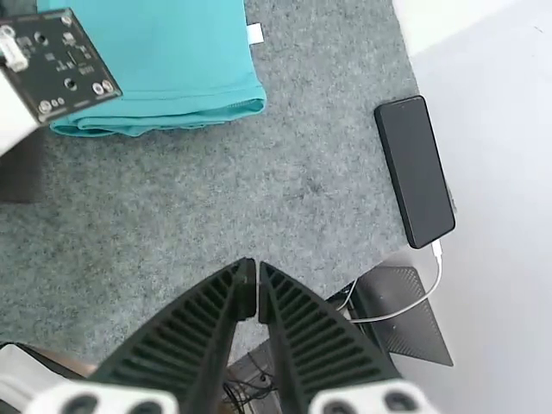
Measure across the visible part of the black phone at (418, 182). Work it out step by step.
True size ≈ 16.6 cm
Edges: (397, 100), (433, 240)
Size in the image = √((433 − 397)² + (240 − 100)²) = 145 px
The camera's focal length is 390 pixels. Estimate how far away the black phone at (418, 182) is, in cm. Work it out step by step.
Depth = focal length × true size ÷ size in the image = 390 × 16.6 ÷ 145 = 44.6 cm
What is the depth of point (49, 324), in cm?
24.5
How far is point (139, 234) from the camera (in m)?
0.280
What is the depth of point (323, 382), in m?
0.082
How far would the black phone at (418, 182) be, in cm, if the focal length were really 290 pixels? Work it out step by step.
Depth = focal length × true size ÷ size in the image = 290 × 16.6 ÷ 145 = 33.2 cm
